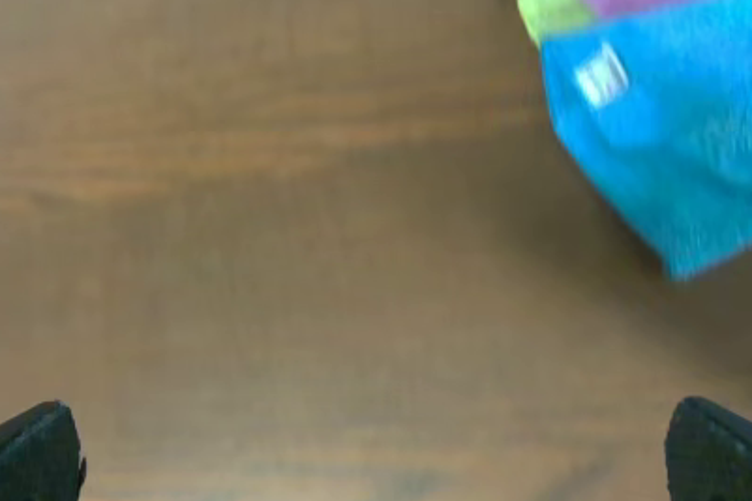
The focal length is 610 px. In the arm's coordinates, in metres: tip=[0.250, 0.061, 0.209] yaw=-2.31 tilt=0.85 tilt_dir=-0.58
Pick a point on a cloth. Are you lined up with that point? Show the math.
Cloth: pixel (554, 12)
Spot straight below the gripper: (444, 475)
Gap right in the picture ≈ 0.078 m
Gap up in the picture ≈ 0.255 m
Picture right, in the arm's axes = (cos(yaw), sin(yaw)) = (cos(-2.31), sin(-2.31)) = (-0.674, -0.739)
Picture up, in the arm's axes = (-sin(yaw), cos(yaw)) = (0.739, -0.674)
Move = gap right · picture right + gap up · picture up = 0.078 · (-0.674, -0.739) + 0.255 · (0.739, -0.674) = (0.136, -0.230) m
Goal = tip + move = (0.250, 0.061) + (0.136, -0.230) = (0.386, -0.169) m
Distance to move = √(0.136² + (-0.230)²) = 0.267 m
Lined up (within 0.02 m)? 0.267 ≥ 0.02, so no
